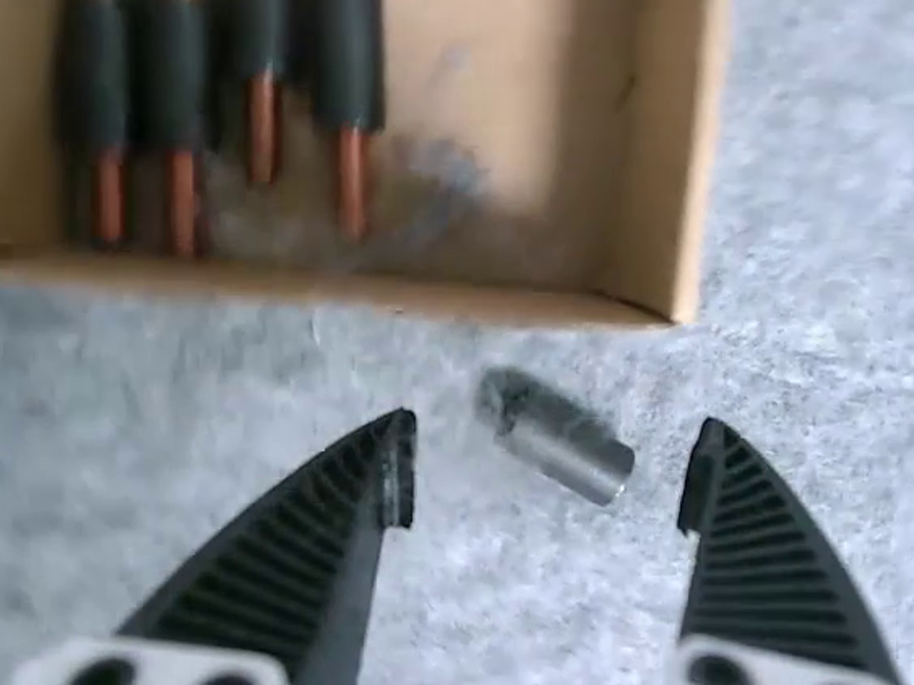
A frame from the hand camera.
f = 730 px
### Should the camera swing left or right to bring the cardboard box at (674, 119) toward the centre of the view?
A) right
B) left
A

### Sliding the cardboard box at (674, 119) straight sideways out of the frame, which way is the shorter trip, left or right?
A) right
B) left
A

